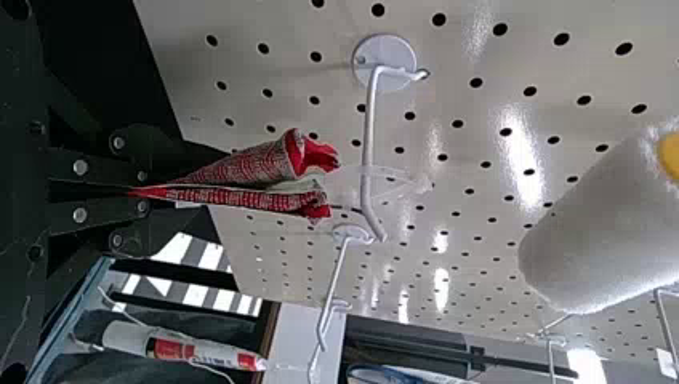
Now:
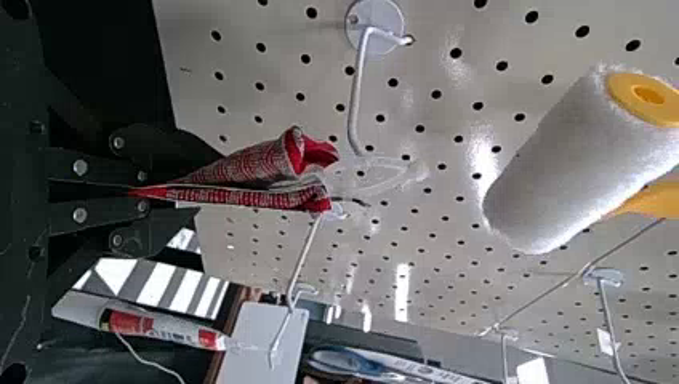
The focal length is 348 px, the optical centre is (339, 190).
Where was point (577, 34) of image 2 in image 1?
[617, 52]
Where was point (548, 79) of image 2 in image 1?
[585, 100]
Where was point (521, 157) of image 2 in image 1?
[556, 216]
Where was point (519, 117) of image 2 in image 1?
[553, 140]
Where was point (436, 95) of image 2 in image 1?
[457, 124]
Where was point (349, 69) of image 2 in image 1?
[361, 107]
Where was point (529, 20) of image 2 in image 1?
[558, 42]
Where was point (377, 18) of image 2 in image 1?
[385, 57]
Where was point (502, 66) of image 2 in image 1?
[529, 91]
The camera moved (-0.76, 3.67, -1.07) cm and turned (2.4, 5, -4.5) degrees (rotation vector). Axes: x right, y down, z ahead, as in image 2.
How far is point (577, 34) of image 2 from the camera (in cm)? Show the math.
Match in image 1: (617, 52)
Lens distortion: small
Corrected for the turn = (617, 52) rotated by (-2.4, -5, 4.5) degrees = (576, 96)
Parallax in y = 96 - 34 = 62 px
Pixels from centre = 96 - 190 = -94 px
Depth = (focal length · move down - pixels from centre · move ahead) / parallax = (348 · 3.67 - (-94) · (-1.07)) / 62 = (1277.16 - 100.58) / 62 = 1176.58 / 62 = 19.0 cm
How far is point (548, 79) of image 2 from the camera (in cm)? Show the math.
Match in image 1: (585, 100)
Lens distortion: small
Corrected for the turn = (585, 100) rotated by (-2.4, -5, 4.5) degrees = (545, 137)
Parallax in y = 137 - 79 = 58 px
Pixels from centre = 137 - 190 = -53 px
Depth = (focal length · move down - pixels from centre · move ahead) / parallax = (348 · 3.67 - (-53) · (-1.07)) / 58 = (1277.16 - 56.71) / 58 = 1220.45 / 58 = 21.0 cm
